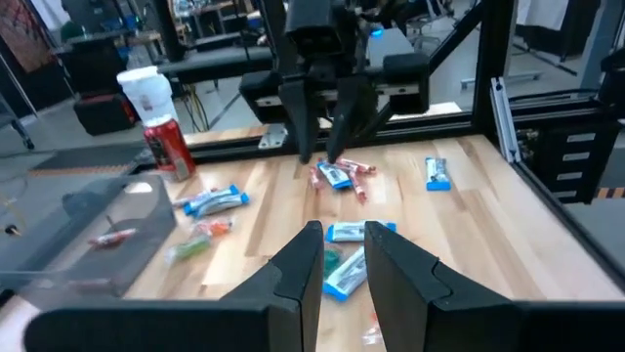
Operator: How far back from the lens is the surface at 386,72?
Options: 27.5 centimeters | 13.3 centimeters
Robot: 27.5 centimeters
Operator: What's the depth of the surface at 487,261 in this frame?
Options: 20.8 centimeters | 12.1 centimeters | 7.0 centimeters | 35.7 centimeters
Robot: 35.7 centimeters
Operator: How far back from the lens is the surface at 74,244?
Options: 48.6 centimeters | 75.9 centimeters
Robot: 48.6 centimeters
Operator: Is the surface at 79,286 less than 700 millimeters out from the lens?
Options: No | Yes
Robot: Yes
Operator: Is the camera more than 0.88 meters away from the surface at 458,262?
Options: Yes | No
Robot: No
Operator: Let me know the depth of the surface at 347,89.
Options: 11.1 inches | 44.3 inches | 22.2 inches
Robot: 11.1 inches
